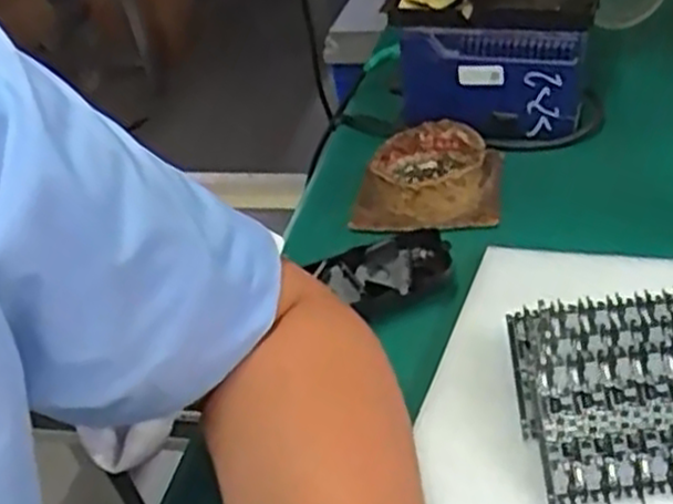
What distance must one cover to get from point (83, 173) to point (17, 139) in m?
0.03

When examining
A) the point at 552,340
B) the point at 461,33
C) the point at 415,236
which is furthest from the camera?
the point at 461,33

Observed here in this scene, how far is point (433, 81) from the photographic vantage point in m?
0.67

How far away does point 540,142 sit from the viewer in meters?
0.66

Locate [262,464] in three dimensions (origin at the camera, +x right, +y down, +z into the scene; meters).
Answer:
(-0.033, 0.096, 0.377)

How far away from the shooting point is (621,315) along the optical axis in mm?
424

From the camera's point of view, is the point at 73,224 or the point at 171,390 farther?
the point at 171,390

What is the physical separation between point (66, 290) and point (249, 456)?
0.12 metres

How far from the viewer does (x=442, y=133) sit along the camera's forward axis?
630 millimetres

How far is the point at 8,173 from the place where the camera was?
29.2 cm

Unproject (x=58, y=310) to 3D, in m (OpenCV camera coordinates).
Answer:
(-0.099, 0.021, 0.309)

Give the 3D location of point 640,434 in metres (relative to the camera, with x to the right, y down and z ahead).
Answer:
(0.147, 0.089, 0.385)

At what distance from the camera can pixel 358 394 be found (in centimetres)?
38.9

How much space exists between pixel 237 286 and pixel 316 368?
0.206 ft

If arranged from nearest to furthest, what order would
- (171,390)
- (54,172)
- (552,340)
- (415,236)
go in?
1. (54,172)
2. (171,390)
3. (552,340)
4. (415,236)

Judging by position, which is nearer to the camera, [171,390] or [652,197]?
[171,390]

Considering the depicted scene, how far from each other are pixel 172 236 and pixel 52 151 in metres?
0.06

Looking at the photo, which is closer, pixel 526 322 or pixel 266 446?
pixel 266 446

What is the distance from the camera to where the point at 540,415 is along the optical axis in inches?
15.96

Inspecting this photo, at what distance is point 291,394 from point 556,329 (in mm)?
143

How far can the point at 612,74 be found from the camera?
74.7 centimetres

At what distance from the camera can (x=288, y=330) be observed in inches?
16.25

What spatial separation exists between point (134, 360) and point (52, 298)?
46 mm
